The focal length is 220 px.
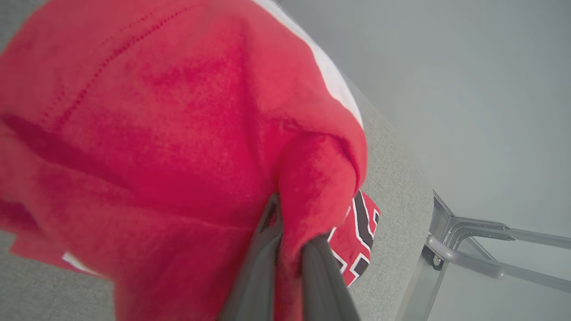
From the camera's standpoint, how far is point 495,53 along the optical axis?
1.142 feet

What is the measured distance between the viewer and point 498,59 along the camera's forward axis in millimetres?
353

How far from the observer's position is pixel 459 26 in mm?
344

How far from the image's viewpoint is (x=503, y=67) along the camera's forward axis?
0.36 meters

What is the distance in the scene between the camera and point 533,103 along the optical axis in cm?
37.8

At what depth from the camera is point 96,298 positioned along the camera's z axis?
13.8cm

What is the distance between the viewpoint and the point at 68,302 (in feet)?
0.43

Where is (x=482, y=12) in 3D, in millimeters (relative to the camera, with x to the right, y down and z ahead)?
(292, -223, 312)

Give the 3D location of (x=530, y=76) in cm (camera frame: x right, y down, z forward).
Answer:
(40.8, -14.4, 34.7)

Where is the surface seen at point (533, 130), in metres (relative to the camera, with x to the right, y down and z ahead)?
(0.487, -0.063, 0.414)

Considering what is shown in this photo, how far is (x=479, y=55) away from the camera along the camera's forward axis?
1.194 feet

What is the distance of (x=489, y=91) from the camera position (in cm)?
39.7

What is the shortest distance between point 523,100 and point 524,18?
0.527 ft
